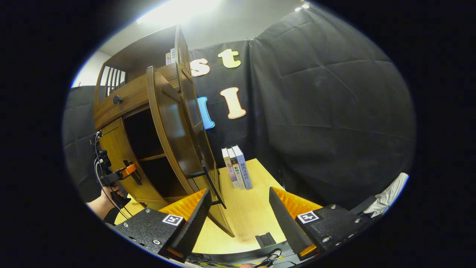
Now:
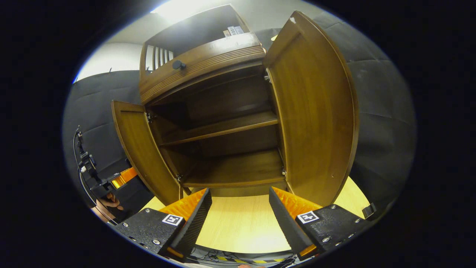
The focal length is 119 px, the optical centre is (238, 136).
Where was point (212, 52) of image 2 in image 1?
[143, 86]
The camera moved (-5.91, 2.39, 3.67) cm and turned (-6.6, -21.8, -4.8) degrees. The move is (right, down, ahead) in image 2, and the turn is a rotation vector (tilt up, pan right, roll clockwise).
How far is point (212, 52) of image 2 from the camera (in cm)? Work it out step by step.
Same point in image 1: (143, 86)
Lens distortion: too large to triangulate
Depth: about 14.8 cm
